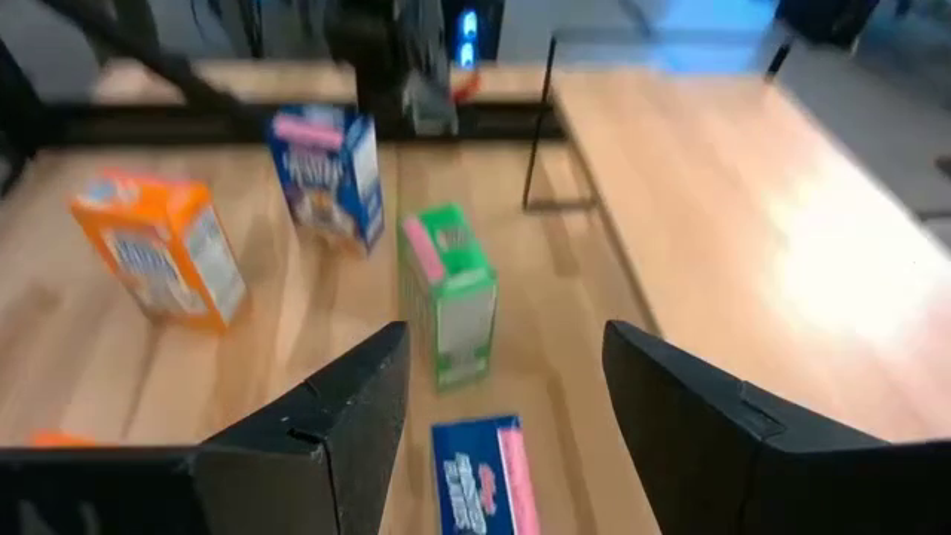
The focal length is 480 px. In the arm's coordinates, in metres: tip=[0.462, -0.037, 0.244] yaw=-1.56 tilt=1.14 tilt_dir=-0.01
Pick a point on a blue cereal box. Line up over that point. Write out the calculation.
Blue cereal box: at (483, 482)
Where the gripper would land: (484, 516)
Offset right in the picture: about 0.000 m
Offset up in the picture: about 0.013 m
Picture right, in the arm's axes = (cos(yaw), sin(yaw)) = (cos(-1.56), sin(-1.56)) = (0.011, -1.000)
Picture up, in the arm's axes = (-sin(yaw), cos(yaw)) = (1.000, 0.011)
Move = offset right * picture right + offset up * picture up = 0.000 * (0.011, -1.000) + 0.013 * (1.000, 0.011) = (0.013, 0.000) m
Target = tip + move = (0.462, -0.037) + (0.013, 0.000) = (0.475, -0.037) m
Distance to move = sqrt(0.013^2 + 0.000^2) = 0.013 m
Lined up before the move (within 0.02 m)? 0.013 < 0.02, so yes
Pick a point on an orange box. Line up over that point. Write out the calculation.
Orange box: at (146, 216)
Where the gripper would land: (484, 516)
Offset right in the picture: about -0.207 m
Offset up in the picture: about 0.163 m
Picture right, in the arm's axes = (cos(yaw), sin(yaw)) = (cos(-1.56), sin(-1.56)) = (0.011, -1.000)
Picture up, in the arm's axes = (-sin(yaw), cos(yaw)) = (1.000, 0.011)
Move = offset right * picture right + offset up * picture up = -0.207 * (0.011, -1.000) + 0.163 * (1.000, 0.011) = (0.161, 0.209) m
Target = tip + move = (0.462, -0.037) + (0.161, 0.209) = (0.623, 0.172) m
Distance to move = sqrt(0.161^2 + 0.209^2) = 0.264 m
Lined up before the move (within 0.02 m)? 0.264 >= 0.02, so no
